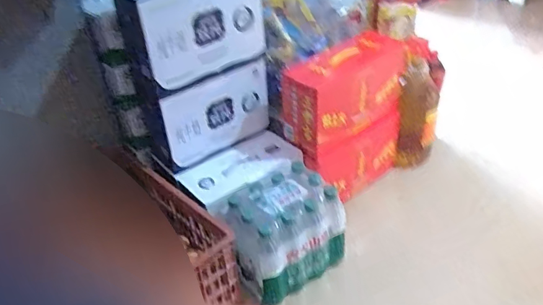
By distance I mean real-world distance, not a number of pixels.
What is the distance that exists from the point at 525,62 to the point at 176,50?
1611 millimetres

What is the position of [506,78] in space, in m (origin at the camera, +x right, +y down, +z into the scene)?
(0.920, -0.292, 1.909)

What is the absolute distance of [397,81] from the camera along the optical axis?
1318 millimetres

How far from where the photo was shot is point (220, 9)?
105.4cm

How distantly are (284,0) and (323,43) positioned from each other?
148mm

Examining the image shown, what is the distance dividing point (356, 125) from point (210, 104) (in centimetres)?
39.7

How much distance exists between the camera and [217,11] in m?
1.043

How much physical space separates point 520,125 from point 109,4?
134.3 cm

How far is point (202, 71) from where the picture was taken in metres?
1.113

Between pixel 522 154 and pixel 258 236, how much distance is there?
0.949m

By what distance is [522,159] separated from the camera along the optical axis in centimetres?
147.9

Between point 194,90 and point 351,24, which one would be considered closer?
point 194,90

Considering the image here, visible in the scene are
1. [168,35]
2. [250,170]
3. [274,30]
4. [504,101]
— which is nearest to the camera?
[168,35]

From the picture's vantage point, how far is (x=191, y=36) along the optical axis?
1050 mm

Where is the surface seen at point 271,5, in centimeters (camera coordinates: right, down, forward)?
(0.0, -38.0, 124.3)

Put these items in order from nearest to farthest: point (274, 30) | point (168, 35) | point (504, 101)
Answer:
point (168, 35) → point (274, 30) → point (504, 101)

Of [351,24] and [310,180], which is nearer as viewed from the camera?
[310,180]

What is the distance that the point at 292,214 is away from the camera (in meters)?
1.029

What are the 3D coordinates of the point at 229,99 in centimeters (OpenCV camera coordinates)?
(-10.3, -13.1, 117.2)

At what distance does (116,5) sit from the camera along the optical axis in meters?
1.048

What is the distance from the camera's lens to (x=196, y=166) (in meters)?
1.180

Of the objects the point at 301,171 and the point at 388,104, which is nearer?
the point at 301,171

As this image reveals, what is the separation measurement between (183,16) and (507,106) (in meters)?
1.253
